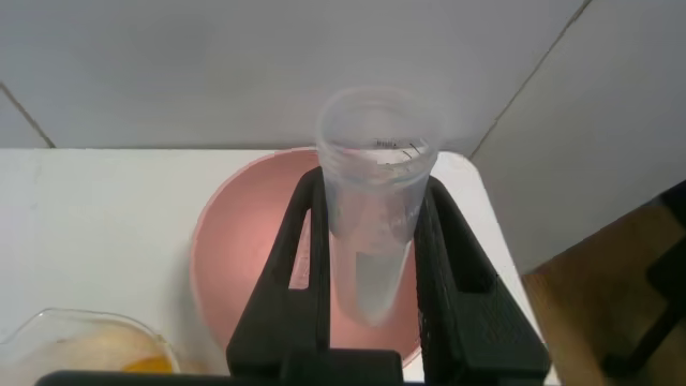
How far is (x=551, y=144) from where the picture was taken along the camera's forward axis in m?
0.366

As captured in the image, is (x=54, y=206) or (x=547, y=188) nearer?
(x=54, y=206)

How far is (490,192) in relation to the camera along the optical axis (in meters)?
0.438

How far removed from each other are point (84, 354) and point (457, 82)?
0.328 meters

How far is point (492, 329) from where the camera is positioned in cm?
7.0

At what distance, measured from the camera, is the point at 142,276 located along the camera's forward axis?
0.808 feet

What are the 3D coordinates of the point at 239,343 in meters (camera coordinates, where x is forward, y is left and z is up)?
(0.068, 0.020, -0.029)

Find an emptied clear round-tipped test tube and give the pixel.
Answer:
(375, 204)

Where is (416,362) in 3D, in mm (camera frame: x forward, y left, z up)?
(240, -53, -115)

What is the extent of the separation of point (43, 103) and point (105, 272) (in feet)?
0.433

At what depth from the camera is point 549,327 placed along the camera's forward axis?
1.009 meters

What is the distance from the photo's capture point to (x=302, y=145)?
32.5 centimetres

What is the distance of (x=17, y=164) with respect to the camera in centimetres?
27.6

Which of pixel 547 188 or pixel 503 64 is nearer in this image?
pixel 503 64

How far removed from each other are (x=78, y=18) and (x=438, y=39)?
22.9cm

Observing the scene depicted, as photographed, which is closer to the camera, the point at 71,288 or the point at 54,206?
the point at 71,288

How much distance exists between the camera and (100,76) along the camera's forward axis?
23.8 centimetres

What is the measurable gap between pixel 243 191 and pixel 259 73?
0.297 feet
